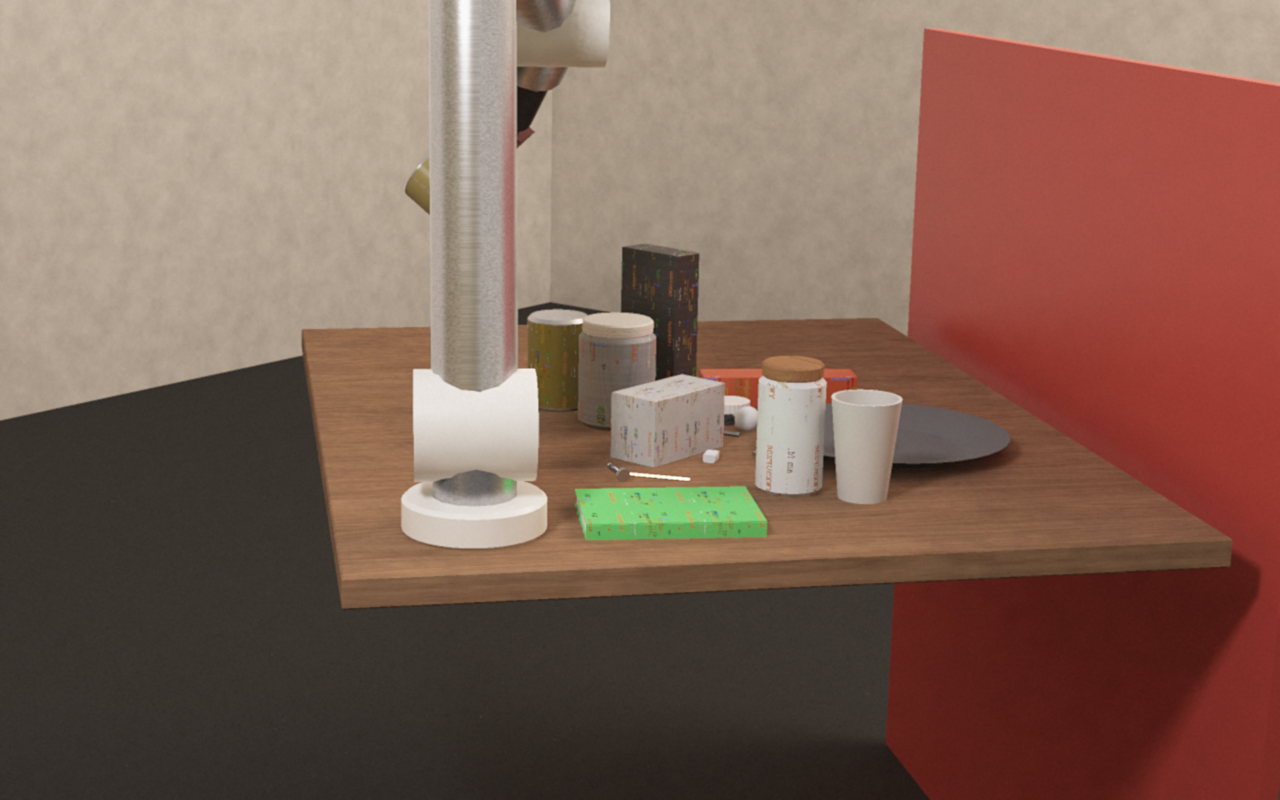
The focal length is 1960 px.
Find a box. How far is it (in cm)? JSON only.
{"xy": [664, 301], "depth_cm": 231.1}
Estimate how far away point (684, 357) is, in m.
2.328
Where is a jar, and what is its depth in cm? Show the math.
Pixel: (790, 426)
Edge pixels: (788, 497), (793, 356)
Size in pixels = sqrt((793 - 788)^2 + (497 - 356)^2) = 141 px
Physical size: about 14.2 cm
Distance = focal length * physical size / size in pixels = 1960 * 14.2 / 141 = 197.4 cm
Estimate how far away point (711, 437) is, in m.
2.146
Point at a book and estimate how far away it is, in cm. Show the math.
Pixel: (669, 513)
Edge pixels: (578, 514), (760, 511)
Size in pixels = sqrt((760 - 578)^2 + (514 - 511)^2) = 182 px
Physical size: about 17.5 cm
Distance = focal length * physical size / size in pixels = 1960 * 17.5 / 182 = 188.5 cm
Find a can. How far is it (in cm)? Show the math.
Pixel: (555, 357)
Edge pixels: (552, 411), (558, 310)
Size in pixels = sqrt((558 - 552)^2 + (411 - 310)^2) = 101 px
Physical size: about 11.9 cm
Distance = focal length * physical size / size in pixels = 1960 * 11.9 / 101 = 230.9 cm
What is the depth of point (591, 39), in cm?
200.1
